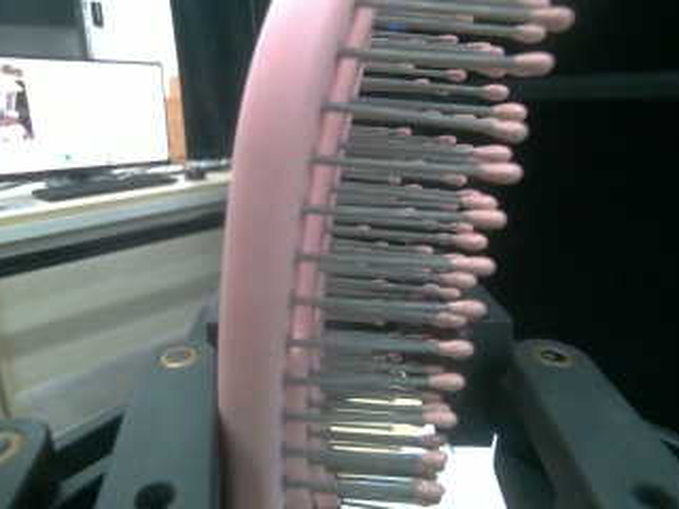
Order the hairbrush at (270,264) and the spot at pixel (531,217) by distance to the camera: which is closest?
The hairbrush at (270,264).
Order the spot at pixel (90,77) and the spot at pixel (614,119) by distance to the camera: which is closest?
The spot at pixel (614,119).
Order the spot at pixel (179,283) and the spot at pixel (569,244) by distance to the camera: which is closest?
The spot at pixel (569,244).
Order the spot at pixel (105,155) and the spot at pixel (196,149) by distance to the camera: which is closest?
The spot at pixel (105,155).
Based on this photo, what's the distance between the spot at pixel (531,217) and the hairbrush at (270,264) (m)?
About 1.21 m.
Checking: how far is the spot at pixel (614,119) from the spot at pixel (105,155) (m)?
About 1.44 m.
